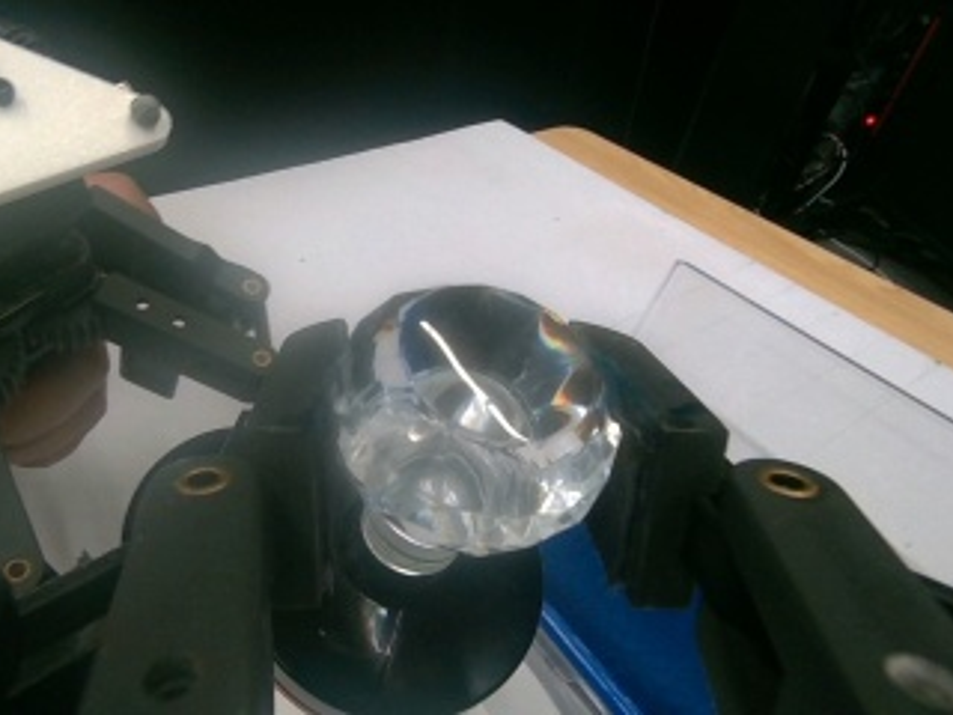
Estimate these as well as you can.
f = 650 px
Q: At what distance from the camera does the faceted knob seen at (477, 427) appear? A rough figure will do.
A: Approximately 3 inches
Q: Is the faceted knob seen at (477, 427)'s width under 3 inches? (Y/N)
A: Y
